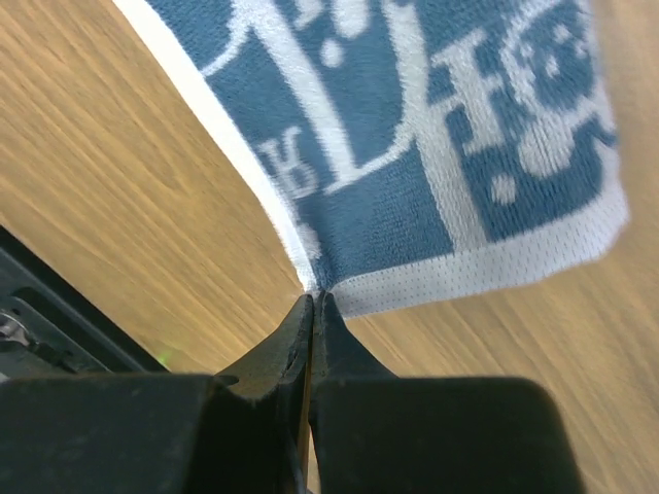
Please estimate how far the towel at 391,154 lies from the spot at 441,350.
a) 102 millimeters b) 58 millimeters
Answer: a
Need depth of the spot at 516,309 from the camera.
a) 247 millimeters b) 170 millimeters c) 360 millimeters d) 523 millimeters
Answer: b
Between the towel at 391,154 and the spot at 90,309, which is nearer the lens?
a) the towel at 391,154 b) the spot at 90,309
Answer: a
